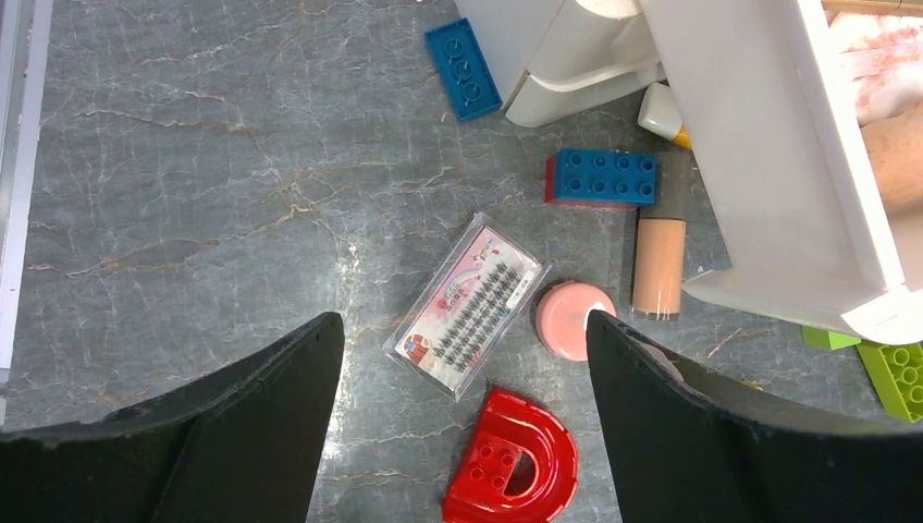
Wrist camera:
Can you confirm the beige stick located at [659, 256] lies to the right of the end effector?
Yep
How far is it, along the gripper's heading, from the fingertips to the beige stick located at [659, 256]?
~0.126 m
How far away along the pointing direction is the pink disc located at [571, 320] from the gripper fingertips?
~0.095 m
